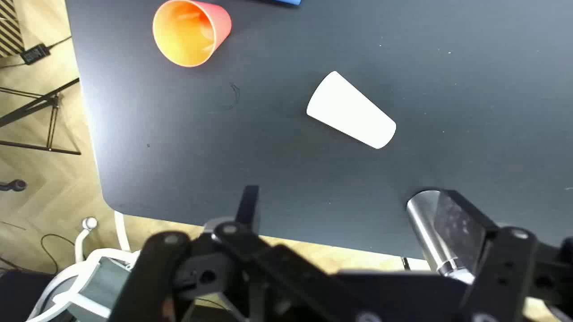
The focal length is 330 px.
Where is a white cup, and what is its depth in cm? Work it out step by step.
Position in the image: (351, 111)
Endpoints: (316, 88), (385, 145)
Size in the image = √((385 - 316)² + (145 - 88)²) = 89 px
Physical size ≈ 16.8 cm
Depth = focal length × physical size / size in the image = 330 × 16.8 / 89 = 62.3 cm
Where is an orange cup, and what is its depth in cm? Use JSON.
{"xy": [219, 20], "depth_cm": 51.1}
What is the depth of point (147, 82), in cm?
65.8
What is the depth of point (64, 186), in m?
1.802
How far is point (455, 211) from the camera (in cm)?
14.4
